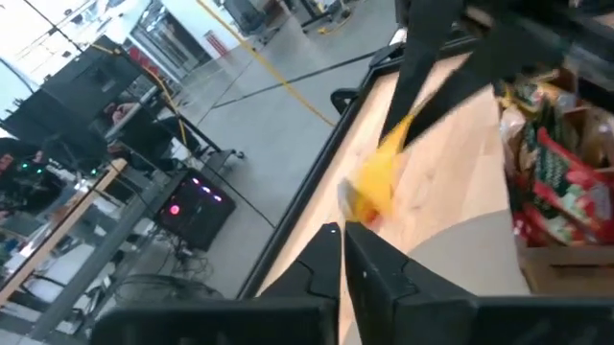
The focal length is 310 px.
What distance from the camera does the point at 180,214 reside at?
2.305 meters

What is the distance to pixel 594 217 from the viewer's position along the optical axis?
0.671 feet

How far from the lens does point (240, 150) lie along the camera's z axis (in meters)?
3.270

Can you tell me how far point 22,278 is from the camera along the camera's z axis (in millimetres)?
1907

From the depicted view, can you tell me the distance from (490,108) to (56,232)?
2.566 metres

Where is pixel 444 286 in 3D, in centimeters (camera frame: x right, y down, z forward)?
(2.7, 2.2, 6.1)

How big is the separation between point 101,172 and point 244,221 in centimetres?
115.5

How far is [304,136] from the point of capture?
2.594 metres

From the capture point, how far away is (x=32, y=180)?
2330mm

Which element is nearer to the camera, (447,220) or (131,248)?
(447,220)

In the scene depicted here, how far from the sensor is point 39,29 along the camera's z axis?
3088 millimetres

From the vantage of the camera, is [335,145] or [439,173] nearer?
[439,173]

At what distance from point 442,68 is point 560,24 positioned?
451 mm

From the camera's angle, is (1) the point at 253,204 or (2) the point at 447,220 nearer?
(2) the point at 447,220

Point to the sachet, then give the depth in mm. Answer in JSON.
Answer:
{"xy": [377, 182], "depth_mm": 129}

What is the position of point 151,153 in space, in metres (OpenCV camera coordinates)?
(-1.473, -0.203, 2.874)

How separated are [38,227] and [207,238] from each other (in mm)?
1242

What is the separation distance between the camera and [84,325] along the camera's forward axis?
7.205 ft
